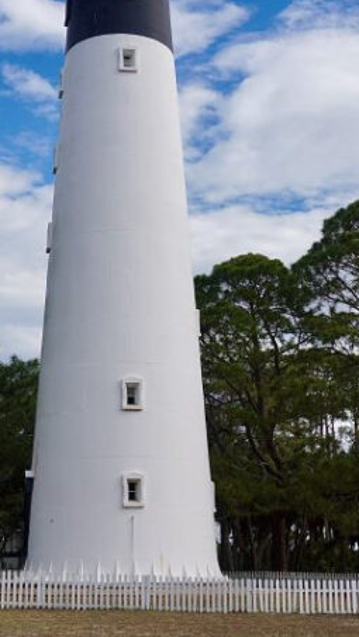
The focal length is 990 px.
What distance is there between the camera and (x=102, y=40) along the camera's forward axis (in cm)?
2431

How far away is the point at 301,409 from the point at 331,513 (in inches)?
129

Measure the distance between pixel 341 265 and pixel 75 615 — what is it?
613 inches

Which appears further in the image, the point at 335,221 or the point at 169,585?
the point at 335,221

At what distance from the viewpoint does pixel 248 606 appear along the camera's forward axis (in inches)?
806

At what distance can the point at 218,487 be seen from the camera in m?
31.5

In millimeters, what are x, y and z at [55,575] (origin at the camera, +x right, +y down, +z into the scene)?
(-2682, 5567, 21320)

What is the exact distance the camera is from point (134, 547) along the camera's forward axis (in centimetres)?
2189

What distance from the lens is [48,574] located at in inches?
836

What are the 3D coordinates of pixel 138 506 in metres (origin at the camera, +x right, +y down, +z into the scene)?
(-0.92, 4.19, 22.04)

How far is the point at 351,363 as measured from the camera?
3031 centimetres

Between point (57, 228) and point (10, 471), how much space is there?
16.6 meters

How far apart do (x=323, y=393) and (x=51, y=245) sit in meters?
10.8

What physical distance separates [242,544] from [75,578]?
25968mm

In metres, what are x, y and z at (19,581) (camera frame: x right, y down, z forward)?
(-3.37, 5.52, 20.64)

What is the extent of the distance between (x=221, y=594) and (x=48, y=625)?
15.4 ft

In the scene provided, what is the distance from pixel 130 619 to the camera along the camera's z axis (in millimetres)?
18403

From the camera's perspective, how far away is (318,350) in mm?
31433

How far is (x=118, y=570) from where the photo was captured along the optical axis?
2169 centimetres
